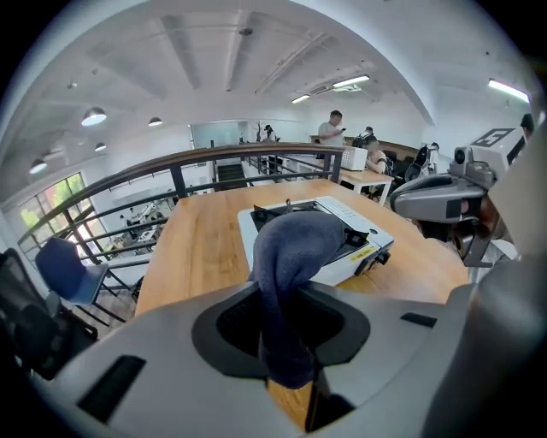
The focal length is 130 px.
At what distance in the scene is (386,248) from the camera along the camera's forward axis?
0.238 metres

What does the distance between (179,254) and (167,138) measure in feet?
22.355

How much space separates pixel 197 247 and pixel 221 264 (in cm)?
10.8

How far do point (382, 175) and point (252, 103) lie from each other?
6.239 meters

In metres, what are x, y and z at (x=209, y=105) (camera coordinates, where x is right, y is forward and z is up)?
(-2.735, 4.099, 4.808)

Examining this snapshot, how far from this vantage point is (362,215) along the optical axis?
1.633 ft

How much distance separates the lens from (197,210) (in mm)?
526

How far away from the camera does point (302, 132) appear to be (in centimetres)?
567.6

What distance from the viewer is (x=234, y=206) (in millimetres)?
552

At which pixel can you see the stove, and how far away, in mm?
(363,233), 239 mm

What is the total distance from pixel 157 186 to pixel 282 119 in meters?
6.428

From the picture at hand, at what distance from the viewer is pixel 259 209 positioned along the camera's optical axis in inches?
12.99

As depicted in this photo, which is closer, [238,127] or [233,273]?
[233,273]

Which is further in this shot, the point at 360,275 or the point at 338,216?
the point at 338,216

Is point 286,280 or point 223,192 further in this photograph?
point 223,192

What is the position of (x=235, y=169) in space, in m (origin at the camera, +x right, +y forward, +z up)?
(-1.823, 5.711, 2.306)

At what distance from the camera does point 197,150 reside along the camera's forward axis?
2.120 feet

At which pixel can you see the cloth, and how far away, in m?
[294, 256], 0.099 m

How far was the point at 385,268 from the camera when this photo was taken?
269 mm

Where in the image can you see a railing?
[214, 162]
